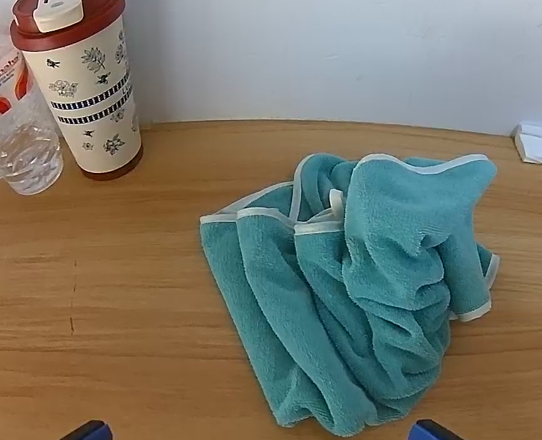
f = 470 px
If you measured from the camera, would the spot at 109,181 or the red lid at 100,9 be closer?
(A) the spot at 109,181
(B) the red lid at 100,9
(B) the red lid at 100,9
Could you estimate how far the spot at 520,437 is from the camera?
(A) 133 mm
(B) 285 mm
(B) 285 mm
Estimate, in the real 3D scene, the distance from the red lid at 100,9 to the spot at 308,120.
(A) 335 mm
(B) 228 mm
(B) 228 mm
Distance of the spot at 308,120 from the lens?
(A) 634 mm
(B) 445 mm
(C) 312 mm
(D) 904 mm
(B) 445 mm
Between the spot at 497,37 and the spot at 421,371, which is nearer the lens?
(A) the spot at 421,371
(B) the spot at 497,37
(A) the spot at 421,371
